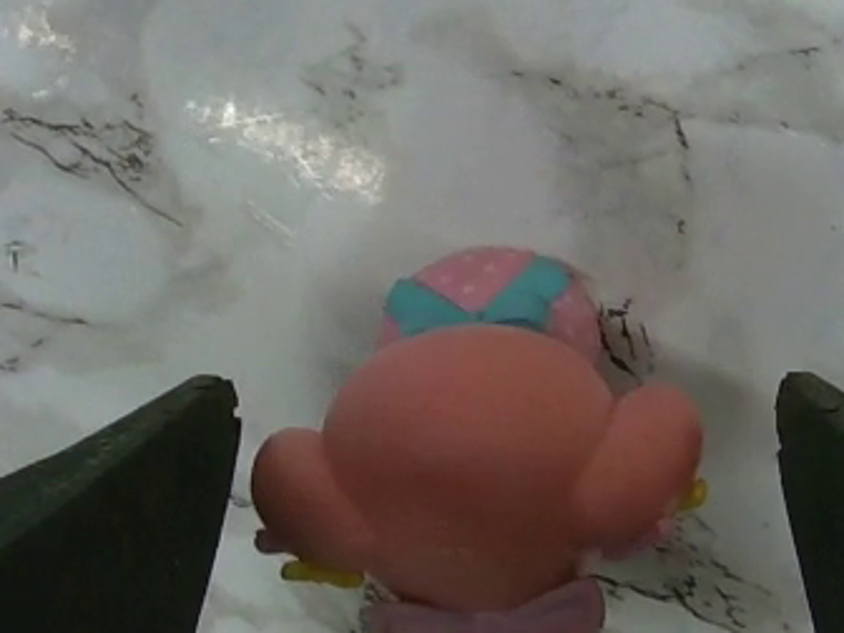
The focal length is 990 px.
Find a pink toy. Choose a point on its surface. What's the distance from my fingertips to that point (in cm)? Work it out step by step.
Where the fingertips would meet: at (501, 402), depth ≈ 14.9 cm
Pink toy: at (476, 465), depth ≈ 11.9 cm
Forward = object depth − fingertip depth = 11.9 − 14.9 = -3.0 cm
Right of the fingertips ≈ -0.2 cm
Down from the fingertips ≈ 0.4 cm
Distance = √(forward² + right² + down²) = √((-3.0)² + (-0.2)² + 0.4²) = 3.0 cm
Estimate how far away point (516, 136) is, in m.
0.16
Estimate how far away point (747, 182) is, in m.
0.16
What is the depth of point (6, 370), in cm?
18.4
